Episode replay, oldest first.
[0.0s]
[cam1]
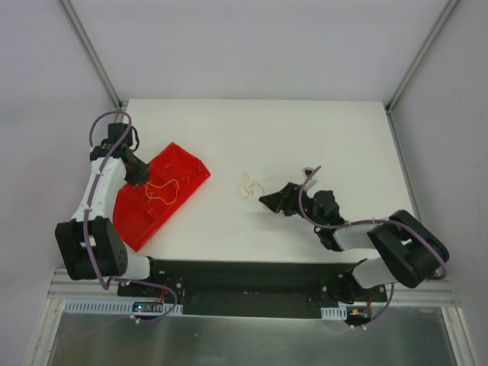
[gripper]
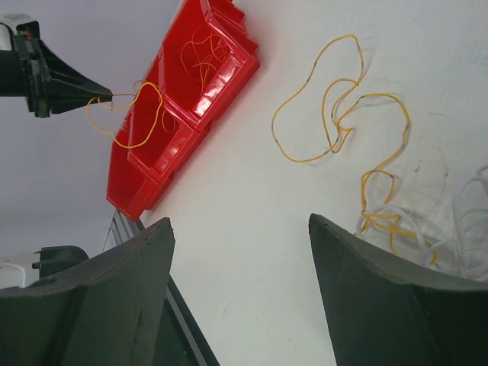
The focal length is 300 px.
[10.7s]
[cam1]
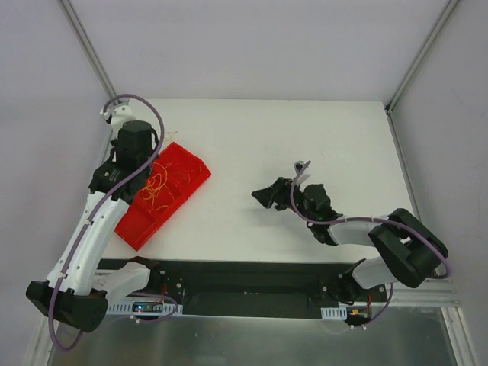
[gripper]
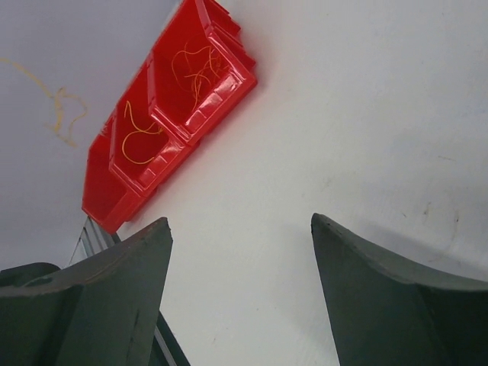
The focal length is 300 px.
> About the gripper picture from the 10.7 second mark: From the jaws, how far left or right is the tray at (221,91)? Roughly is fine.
Left 25 mm
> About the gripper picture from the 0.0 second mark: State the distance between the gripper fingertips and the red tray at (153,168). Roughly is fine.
335 mm
